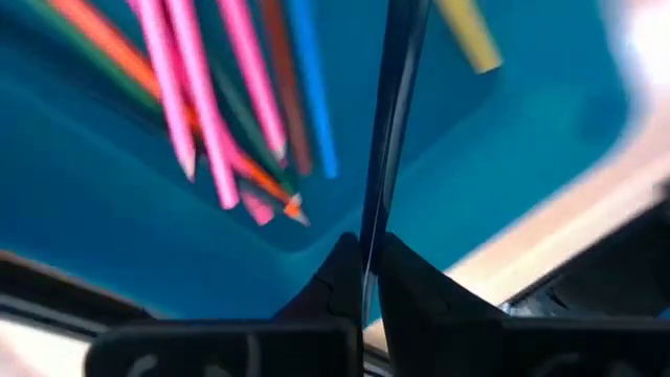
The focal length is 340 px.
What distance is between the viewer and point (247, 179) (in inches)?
6.97

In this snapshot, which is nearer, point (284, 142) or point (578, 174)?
point (578, 174)

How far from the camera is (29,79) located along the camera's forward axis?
140 millimetres

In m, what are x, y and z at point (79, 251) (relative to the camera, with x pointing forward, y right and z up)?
(0.133, -0.103, -0.024)

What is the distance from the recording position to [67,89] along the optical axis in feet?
0.47

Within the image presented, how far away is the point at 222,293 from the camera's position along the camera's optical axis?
7.10 inches

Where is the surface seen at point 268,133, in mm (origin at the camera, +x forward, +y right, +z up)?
(167, -34, 29)

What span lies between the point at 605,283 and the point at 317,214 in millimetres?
299

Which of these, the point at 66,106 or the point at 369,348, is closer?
the point at 66,106

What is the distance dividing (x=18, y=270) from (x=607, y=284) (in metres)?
0.46

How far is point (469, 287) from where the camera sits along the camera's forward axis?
0.936 feet

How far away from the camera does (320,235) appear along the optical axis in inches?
8.61

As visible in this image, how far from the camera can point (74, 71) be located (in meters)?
0.14

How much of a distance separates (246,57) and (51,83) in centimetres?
8.3

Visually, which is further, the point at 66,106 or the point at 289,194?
the point at 289,194

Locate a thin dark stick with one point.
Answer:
(393, 115)

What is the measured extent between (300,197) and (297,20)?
0.310 ft

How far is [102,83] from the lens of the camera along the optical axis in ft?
0.48
